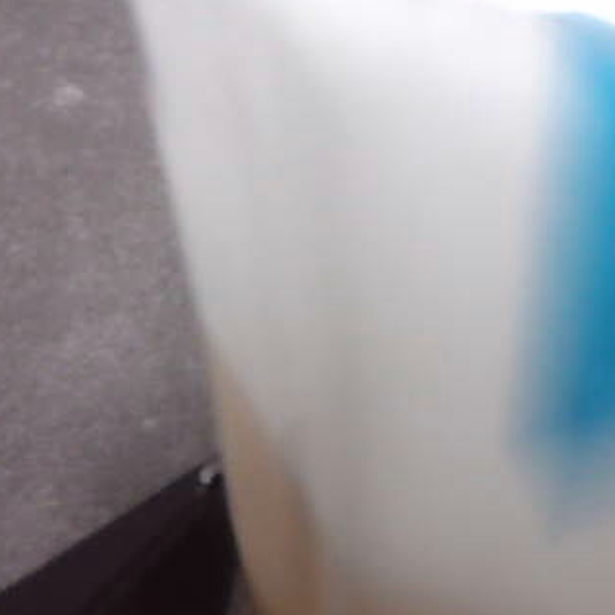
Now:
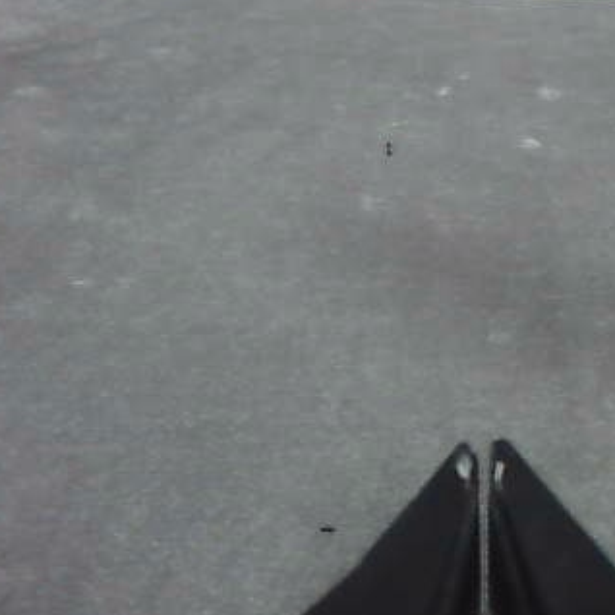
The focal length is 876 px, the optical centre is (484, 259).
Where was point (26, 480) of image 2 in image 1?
out of view
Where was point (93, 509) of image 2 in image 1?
out of view
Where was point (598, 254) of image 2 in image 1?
[117, 346]
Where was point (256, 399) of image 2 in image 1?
out of view
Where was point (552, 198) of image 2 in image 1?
[69, 219]
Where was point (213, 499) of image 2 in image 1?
out of view
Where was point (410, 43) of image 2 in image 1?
out of view
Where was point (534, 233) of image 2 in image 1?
[12, 306]
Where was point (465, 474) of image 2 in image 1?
on the gripper
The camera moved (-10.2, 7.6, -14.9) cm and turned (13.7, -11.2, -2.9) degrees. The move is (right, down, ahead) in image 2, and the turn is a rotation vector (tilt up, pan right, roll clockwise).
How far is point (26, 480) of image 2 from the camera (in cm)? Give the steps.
Match in image 1: out of view, so can't triangulate
Depth ≈ 26.5 cm
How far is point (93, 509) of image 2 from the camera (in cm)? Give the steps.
Match in image 1: out of view, so can't triangulate
Depth ≈ 25.8 cm
